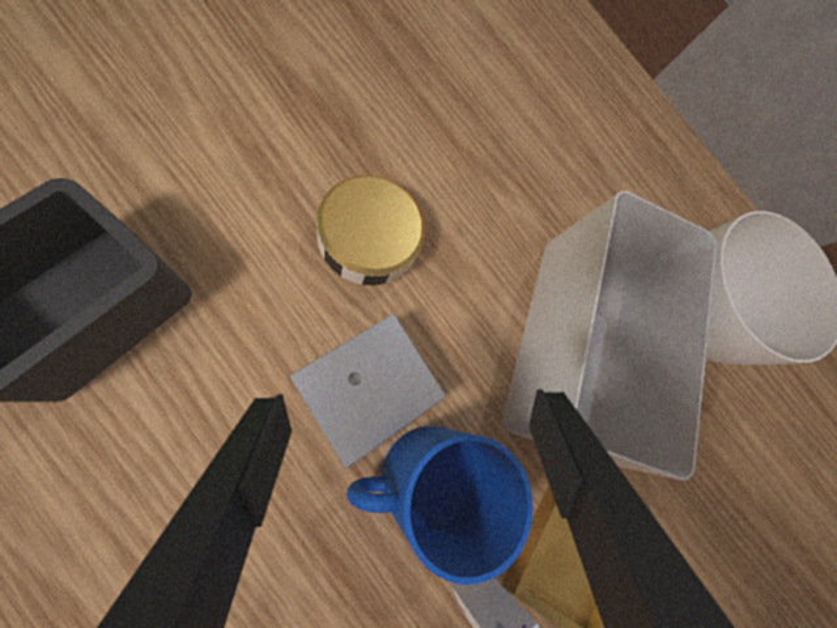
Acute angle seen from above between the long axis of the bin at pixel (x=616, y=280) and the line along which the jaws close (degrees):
70
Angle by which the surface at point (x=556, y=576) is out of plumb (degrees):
90
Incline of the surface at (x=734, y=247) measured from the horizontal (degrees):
80
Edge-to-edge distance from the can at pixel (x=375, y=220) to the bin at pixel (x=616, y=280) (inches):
5
